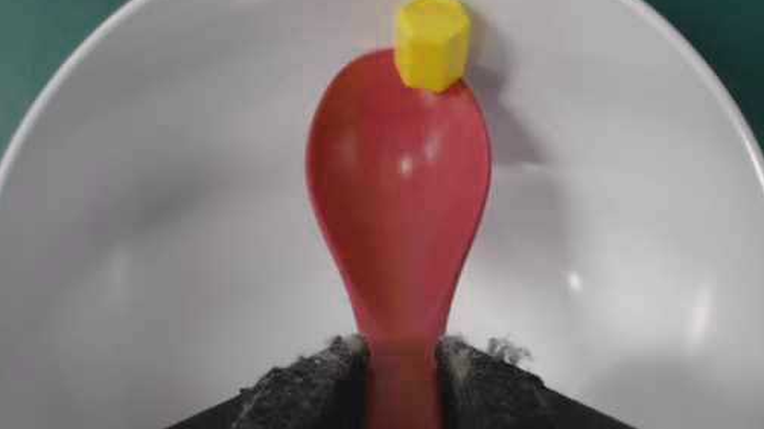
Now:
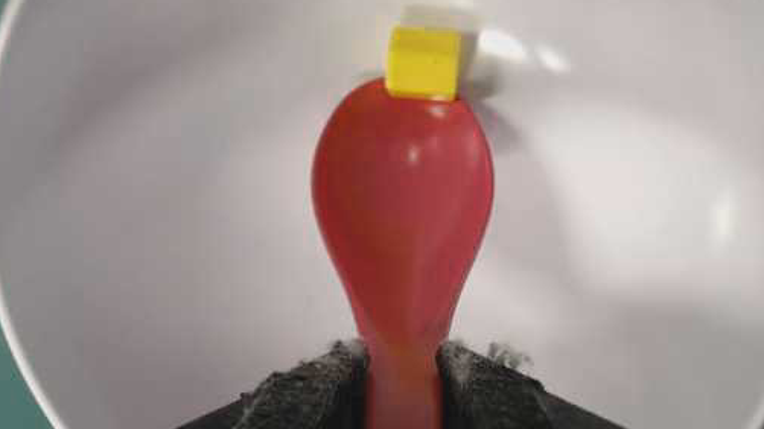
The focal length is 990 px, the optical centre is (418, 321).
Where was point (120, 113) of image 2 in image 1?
[130, 263]
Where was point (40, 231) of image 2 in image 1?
[37, 363]
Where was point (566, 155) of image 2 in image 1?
[544, 341]
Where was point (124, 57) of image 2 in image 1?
[141, 212]
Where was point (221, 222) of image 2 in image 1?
[209, 379]
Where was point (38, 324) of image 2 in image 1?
out of view
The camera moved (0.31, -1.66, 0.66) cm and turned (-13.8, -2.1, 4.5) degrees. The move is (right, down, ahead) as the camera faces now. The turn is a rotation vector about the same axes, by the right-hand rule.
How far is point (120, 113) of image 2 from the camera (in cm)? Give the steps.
Same point in image 1: (130, 263)
Lens distortion: small
Corrected for the turn = (130, 263) rotated by (13.8, 2.1, -4.5) degrees = (145, 40)
Shift in y = 40 - 113 = -73 px
Pixels from centre = 40 - 321 = -281 px
Depth = (focal length * move down - pixels from centre * move ahead) / shift = (990 * (-1.66) - (-281) * 0.66) / (-73) = (-1643.4 - (-185.46)) / (-73) = -1457.94 / (-73) = 20.0 cm
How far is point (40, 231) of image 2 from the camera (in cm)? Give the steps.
Same point in image 1: (37, 363)
Lens distortion: small
Corrected for the turn = (37, 363) rotated by (13.8, 2.1, -4.5) degrees = (68, 152)
Shift in y = 152 - 231 = -79 px
Pixels from centre = 152 - 321 = -169 px
Depth = (focal length * move down - pixels from centre * move ahead) / shift = (990 * (-1.66) - (-169) * 0.66) / (-79) = (-1643.4 - (-111.54)) / (-79) = -1531.86 / (-79) = 19.4 cm
